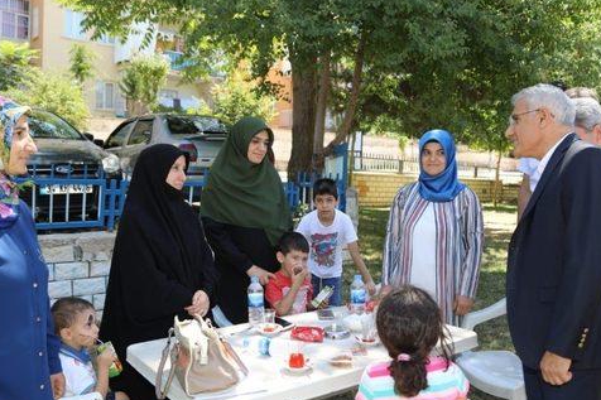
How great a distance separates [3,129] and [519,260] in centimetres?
199

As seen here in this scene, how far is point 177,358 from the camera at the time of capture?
2.40 m

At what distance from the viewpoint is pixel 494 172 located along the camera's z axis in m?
26.3

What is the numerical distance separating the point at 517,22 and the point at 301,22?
3185mm

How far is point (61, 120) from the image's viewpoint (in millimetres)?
7822

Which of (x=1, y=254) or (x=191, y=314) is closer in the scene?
(x=1, y=254)

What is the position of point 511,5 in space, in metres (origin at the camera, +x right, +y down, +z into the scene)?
(2.72, -2.50, 7.66)

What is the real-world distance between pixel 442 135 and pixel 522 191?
1170 mm

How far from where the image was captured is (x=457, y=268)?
3699mm

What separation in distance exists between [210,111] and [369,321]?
72.1ft

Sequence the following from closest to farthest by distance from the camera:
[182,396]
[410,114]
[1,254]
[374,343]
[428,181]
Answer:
[1,254] < [182,396] < [374,343] < [428,181] < [410,114]

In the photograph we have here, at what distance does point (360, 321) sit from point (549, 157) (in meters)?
1.33

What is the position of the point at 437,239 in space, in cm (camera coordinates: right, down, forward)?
(85, 24, 367)

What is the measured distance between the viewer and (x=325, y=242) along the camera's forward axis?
4819mm

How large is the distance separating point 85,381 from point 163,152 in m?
1.23

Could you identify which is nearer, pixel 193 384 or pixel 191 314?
pixel 193 384

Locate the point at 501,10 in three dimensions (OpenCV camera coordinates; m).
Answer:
(2.69, -2.53, 7.96)

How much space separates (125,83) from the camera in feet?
80.3

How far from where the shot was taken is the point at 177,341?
2.48 m

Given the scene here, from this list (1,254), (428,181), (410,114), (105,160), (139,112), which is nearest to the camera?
(1,254)

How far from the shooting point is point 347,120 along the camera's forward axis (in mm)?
8809

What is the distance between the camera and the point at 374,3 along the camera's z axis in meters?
6.72
